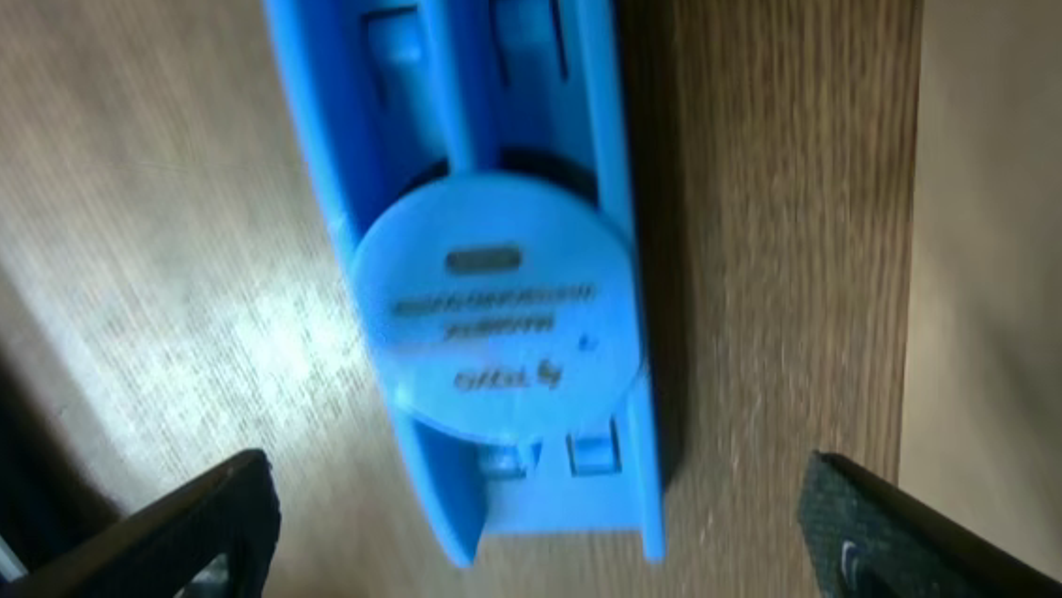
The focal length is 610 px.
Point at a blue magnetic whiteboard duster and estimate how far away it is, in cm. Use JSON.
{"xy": [442, 17], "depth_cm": 9.1}
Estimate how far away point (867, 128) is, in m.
0.115
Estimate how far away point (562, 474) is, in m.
0.145
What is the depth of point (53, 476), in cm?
17.4
